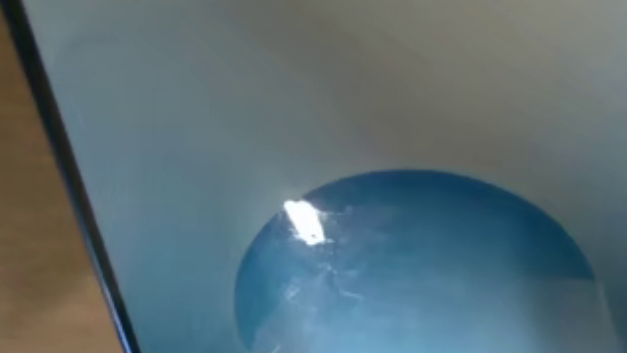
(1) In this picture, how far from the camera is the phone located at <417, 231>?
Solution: Estimated at 7.0 centimetres.
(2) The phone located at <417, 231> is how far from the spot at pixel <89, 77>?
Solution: It comes to 3.6 centimetres.
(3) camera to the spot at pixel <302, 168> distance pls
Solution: It's 6.9 centimetres away.
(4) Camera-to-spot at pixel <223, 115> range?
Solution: About 6.8 centimetres.
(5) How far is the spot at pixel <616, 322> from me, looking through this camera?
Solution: Roughly 7.0 centimetres.
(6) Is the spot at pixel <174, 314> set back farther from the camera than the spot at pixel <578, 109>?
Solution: Yes.
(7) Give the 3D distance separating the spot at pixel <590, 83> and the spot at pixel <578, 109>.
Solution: Straight line: 0.3 centimetres.
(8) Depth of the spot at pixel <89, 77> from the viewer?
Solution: The depth is 6.8 centimetres.
